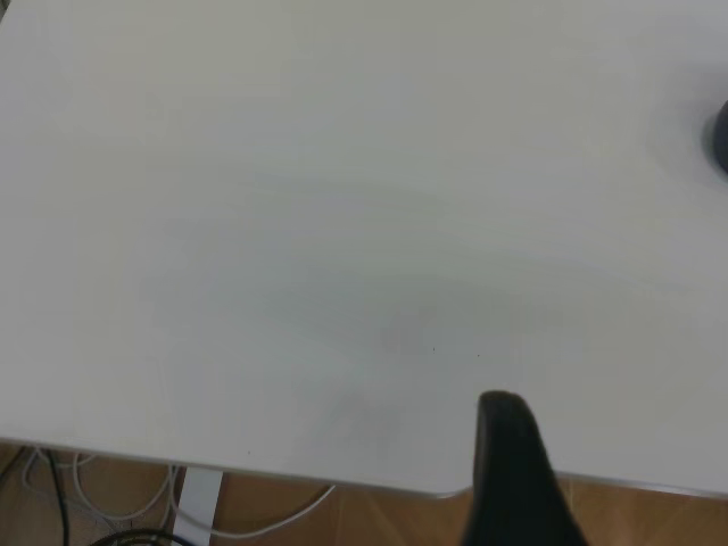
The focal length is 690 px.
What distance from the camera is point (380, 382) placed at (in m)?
0.43

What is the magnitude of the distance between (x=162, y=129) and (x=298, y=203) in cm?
11.2

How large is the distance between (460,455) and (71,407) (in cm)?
23.0

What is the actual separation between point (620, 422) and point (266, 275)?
0.24 metres

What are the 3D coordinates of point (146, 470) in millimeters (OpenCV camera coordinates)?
(-288, 242, 899)

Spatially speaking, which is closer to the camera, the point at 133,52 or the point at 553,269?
the point at 553,269

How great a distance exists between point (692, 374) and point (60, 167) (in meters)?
0.44

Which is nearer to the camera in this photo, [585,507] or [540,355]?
[540,355]

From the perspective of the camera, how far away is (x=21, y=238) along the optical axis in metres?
0.45

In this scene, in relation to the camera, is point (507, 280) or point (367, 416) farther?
point (507, 280)

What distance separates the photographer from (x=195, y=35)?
0.53m

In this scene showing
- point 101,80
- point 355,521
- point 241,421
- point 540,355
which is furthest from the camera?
point 355,521

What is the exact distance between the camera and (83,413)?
408 mm

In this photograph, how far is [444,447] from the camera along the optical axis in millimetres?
421

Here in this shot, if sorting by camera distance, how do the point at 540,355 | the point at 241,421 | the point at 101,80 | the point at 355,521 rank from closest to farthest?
1. the point at 241,421
2. the point at 540,355
3. the point at 101,80
4. the point at 355,521

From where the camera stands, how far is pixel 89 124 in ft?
1.61

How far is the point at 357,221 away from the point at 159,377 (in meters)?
0.17

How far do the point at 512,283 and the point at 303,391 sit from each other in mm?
159

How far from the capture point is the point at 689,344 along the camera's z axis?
46.8 centimetres

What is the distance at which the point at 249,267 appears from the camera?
457 mm

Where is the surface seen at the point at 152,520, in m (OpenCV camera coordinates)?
(-0.273, 0.299, 0.877)

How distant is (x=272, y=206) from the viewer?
0.48 meters

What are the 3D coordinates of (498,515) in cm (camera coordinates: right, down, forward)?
(1.5, 2.9, 8.5)
